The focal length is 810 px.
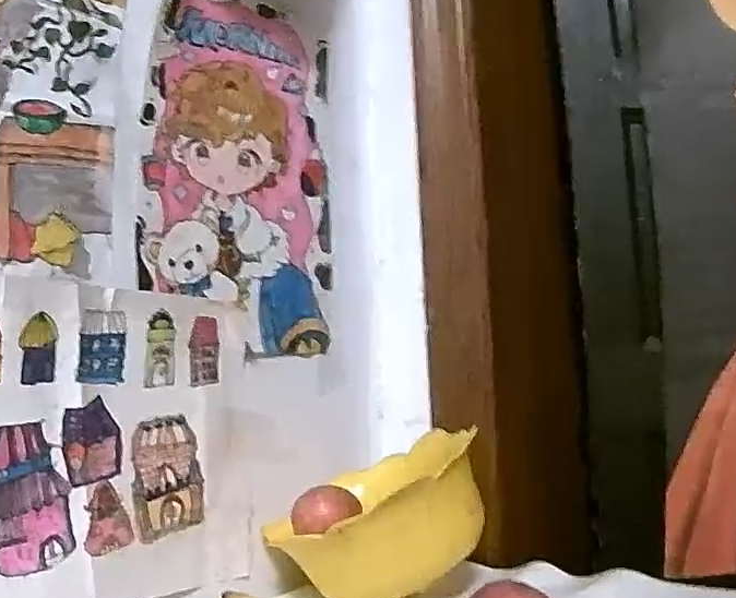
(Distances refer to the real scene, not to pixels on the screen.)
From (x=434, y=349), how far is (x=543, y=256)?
20.1cm

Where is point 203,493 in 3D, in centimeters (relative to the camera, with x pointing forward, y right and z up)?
(70.7, -14.9, -17.1)

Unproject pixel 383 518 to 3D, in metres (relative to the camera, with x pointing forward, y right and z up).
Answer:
(0.644, 0.012, -0.177)

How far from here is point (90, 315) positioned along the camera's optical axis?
63.4 cm

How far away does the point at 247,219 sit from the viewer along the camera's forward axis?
799mm

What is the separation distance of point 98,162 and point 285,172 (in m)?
0.235

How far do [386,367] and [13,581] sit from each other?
1.656 ft

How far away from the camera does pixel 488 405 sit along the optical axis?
0.865m

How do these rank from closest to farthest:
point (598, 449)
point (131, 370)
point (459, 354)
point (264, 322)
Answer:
1. point (131, 370)
2. point (264, 322)
3. point (459, 354)
4. point (598, 449)

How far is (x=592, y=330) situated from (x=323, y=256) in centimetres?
38.1

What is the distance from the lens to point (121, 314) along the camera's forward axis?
2.170ft

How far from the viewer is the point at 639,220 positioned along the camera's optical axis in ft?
3.429

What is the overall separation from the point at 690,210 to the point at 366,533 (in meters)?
0.666

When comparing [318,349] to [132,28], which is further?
[318,349]

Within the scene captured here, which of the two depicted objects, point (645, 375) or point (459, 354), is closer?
point (459, 354)

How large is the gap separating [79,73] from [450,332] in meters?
0.476

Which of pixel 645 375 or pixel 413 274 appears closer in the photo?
pixel 413 274

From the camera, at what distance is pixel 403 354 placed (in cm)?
92.8

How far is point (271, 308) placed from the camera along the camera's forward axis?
32.03 inches

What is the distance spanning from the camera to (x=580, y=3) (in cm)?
108.7

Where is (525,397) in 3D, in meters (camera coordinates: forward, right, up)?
(0.924, 0.181, -0.112)

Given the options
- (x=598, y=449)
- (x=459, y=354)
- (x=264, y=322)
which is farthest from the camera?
(x=598, y=449)

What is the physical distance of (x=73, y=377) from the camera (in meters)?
0.614
